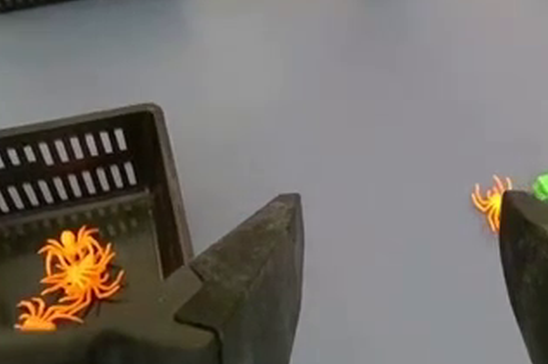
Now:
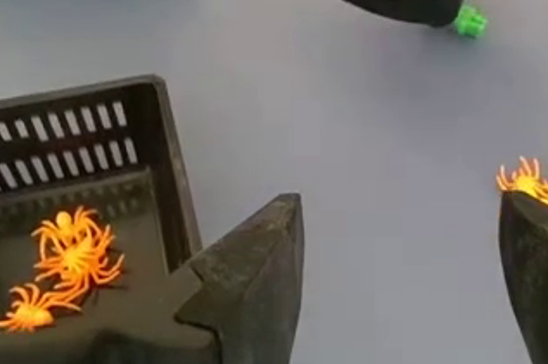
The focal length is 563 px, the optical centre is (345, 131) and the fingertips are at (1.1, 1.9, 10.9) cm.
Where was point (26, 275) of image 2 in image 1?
[33, 290]
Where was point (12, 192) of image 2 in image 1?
[20, 213]
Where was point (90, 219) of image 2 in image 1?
[92, 238]
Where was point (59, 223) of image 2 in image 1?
[64, 241]
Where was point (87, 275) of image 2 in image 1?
[89, 289]
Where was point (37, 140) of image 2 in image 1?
[43, 164]
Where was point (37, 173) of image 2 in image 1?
[43, 195]
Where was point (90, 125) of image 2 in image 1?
[93, 149]
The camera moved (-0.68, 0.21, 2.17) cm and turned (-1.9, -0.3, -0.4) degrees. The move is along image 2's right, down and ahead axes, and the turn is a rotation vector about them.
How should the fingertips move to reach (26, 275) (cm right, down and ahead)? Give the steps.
Match in image 1: (33, 290)
Lens distortion: small
With the camera's turn undone = (33, 290) rotated by (1.9, 0.3, 0.4) degrees = (38, 267)
Parallax in x = 38 - 26 = 12 px
Pixels from centre = 38 - 345 = -307 px
Depth = (focal length * move right - pixels from centre * move ahead) / parallax = (563 * (-0.68) - (-307) * 2.17) / 12 = (-382.84 - (-666.19)) / 12 = 283.35 / 12 = 23.6 cm
Right of the camera = (x - centre x) * depth / focal length = (26 - 345) * 23.6 / 563 = -13.4 cm
Down from the camera = (y - centre y) * depth / focal length = (275 - 131) * 23.6 / 563 = 6.0 cm
Offset = (right, down, depth) - fingertips = (-13.4, 6.0, 23.6) - (1.1, 1.9, 10.9) = (-14.5, 4.1, 12.7) cm
If I closed now, would that point be between the fingertips? no
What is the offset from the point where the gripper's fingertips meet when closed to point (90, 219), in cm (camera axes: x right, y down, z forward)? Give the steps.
Match in image 1: (92, 238)
Lens distortion: small
With the camera's turn undone = (92, 238) rotated by (1.9, 0.3, 0.4) degrees = (96, 217)
Parallax in x = 96 - 90 = 6 px, too small to triangulate
Depth: about 25.5 cm
Right of the camera = (x - centre x) * depth / focal length = (90 - 345) * 25.5 / 563 = -11.5 cm
Down from the camera = (y - centre y) * depth / focal length = (219 - 131) * 25.5 / 563 = 4.0 cm
Offset = (right, down, depth) - fingertips = (-11.5, 4.0, 25.5) - (1.1, 1.9, 10.9) = (-12.6, 2.1, 14.6) cm
If I closed now, would that point be between the fingertips? no
